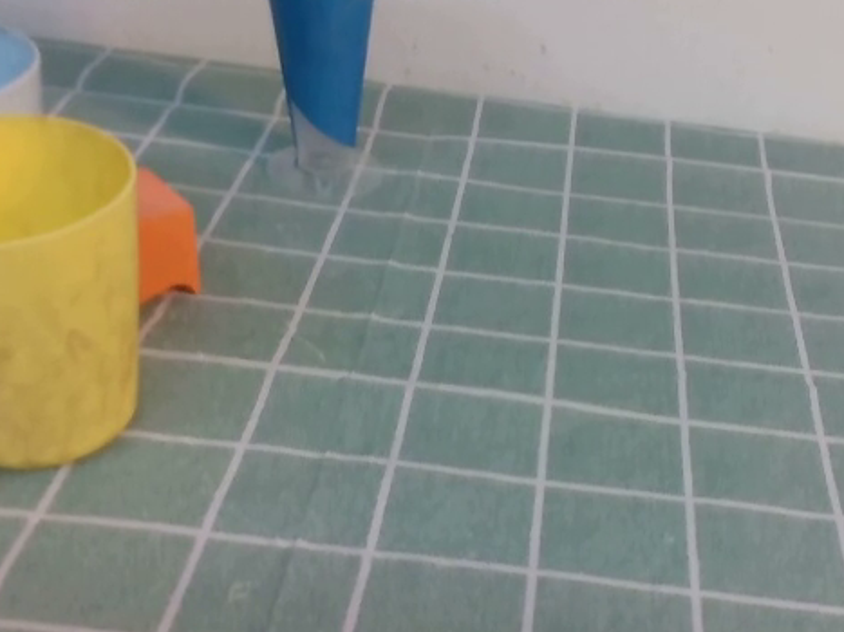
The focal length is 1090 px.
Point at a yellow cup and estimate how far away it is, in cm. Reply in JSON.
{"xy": [35, 284], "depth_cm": 29.4}
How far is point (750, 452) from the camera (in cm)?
38.3
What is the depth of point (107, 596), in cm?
30.6
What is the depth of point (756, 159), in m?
0.548
